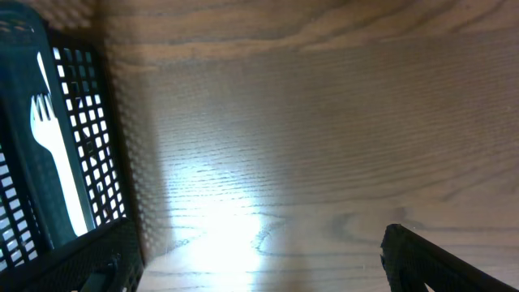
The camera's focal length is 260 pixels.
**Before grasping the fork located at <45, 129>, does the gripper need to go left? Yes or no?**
Yes

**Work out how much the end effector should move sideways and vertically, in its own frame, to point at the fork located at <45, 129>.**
21 cm left / 2 cm down

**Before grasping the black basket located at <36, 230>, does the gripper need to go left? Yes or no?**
Yes

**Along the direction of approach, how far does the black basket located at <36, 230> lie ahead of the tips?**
14 cm

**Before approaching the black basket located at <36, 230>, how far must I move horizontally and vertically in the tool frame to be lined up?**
24 cm left / 13 cm down

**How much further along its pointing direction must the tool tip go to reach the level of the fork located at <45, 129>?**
16 cm

